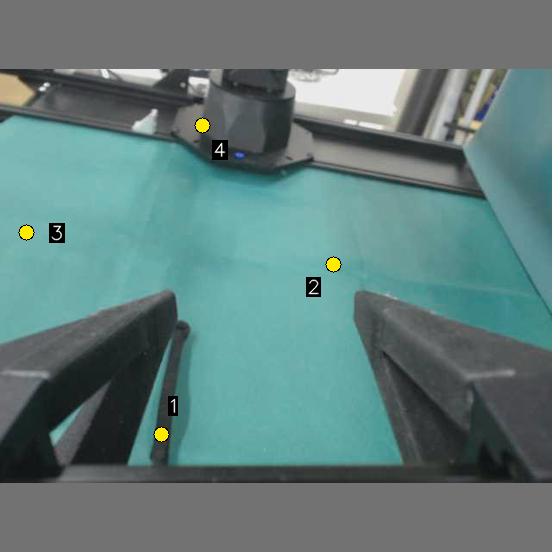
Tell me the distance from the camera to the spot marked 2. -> 24.3 inches
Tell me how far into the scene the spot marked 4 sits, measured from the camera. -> 30.5 inches
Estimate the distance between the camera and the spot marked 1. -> 15.3 inches
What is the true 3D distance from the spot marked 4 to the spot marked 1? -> 19.9 inches
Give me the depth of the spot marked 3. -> 21.4 inches
